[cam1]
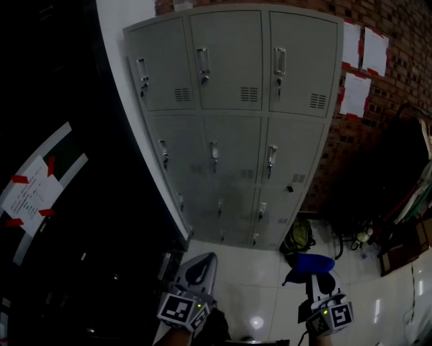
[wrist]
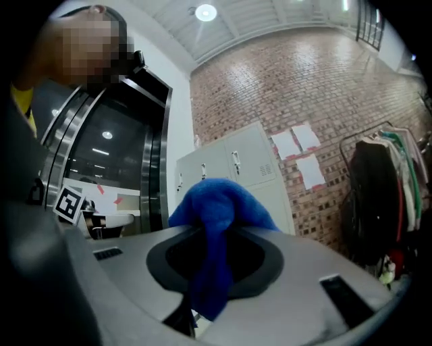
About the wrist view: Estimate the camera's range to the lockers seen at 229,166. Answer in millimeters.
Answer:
736 mm
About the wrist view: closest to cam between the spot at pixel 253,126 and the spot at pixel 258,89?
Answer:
the spot at pixel 253,126
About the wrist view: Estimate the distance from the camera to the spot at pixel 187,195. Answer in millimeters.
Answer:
93 mm
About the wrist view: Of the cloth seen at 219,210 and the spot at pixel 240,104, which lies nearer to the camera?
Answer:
the cloth seen at 219,210
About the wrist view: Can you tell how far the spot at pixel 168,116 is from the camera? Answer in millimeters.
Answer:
1172 mm
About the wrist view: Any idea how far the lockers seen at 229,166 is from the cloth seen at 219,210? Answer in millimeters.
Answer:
666 mm
